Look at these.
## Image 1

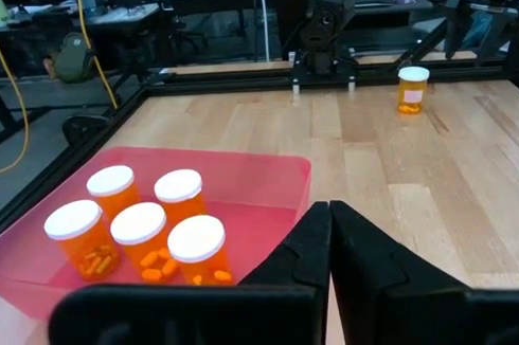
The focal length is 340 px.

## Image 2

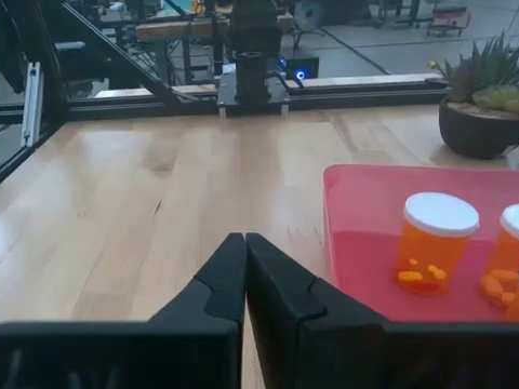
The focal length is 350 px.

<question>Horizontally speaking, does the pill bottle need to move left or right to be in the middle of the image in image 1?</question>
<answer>right</answer>
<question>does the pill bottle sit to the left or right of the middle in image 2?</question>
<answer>right</answer>
